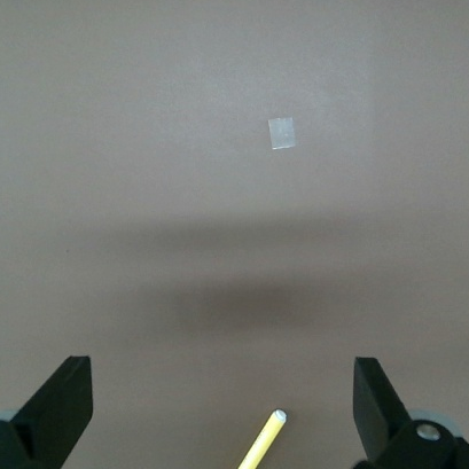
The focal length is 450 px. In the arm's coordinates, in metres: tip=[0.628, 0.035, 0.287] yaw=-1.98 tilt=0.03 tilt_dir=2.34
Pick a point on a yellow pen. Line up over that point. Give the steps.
Yellow pen: at (274, 423)
Where the gripper would land: (244, 226)
Offset right in the picture ≈ 0.027 m
Offset up in the picture ≈ -0.210 m
Picture right, in the arm's axes = (cos(yaw), sin(yaw)) = (cos(-1.98), sin(-1.98)) = (-0.398, -0.917)
Picture up, in the arm's axes = (-sin(yaw), cos(yaw)) = (0.917, -0.398)
Move = offset right · picture right + offset up · picture up = 0.027 · (-0.398, -0.917) + (-0.210) · (0.917, -0.398) = (-0.203, 0.059) m
Goal = tip + move = (0.628, 0.035) + (-0.203, 0.059) = (0.425, 0.094) m
Distance to move = √((-0.203)² + 0.059²) = 0.211 m
Lined up before moving (within 0.02 m)? 0.211 ≥ 0.02, so no
